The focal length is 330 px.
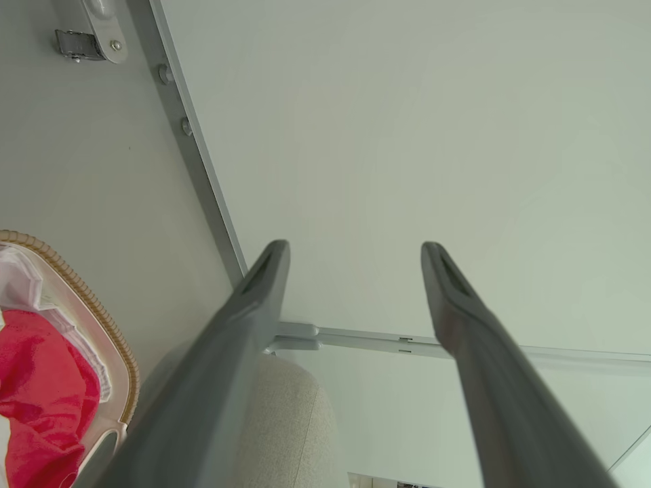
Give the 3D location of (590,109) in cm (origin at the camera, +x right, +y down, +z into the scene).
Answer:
(40.2, -20.5, 46.0)

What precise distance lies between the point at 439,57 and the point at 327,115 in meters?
0.20

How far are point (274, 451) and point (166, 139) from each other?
1.988 feet

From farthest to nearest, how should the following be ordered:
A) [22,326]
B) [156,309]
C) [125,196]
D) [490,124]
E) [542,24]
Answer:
[156,309]
[125,196]
[490,124]
[542,24]
[22,326]

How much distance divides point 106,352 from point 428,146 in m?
0.56

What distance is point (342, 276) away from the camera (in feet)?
2.64

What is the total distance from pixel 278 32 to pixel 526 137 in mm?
432

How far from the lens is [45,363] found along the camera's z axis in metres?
0.34

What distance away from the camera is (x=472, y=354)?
71 millimetres

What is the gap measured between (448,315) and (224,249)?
2.848 feet

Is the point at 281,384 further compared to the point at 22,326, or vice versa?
the point at 281,384

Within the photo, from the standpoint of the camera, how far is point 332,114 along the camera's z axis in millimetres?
568

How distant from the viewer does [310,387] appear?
25.59 inches

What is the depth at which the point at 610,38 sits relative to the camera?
15.80 inches

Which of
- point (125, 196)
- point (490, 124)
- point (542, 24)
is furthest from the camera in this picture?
point (125, 196)

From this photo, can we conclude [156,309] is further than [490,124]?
Yes

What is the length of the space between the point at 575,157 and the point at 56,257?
71.3cm

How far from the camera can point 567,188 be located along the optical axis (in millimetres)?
542

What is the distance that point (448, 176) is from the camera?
0.59 meters

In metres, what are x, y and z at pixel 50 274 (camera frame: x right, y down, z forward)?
(-0.277, 0.030, 0.343)

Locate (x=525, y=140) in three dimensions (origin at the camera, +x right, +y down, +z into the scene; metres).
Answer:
(0.330, -0.170, 0.513)

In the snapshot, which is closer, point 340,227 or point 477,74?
point 477,74

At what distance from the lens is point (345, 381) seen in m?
1.08
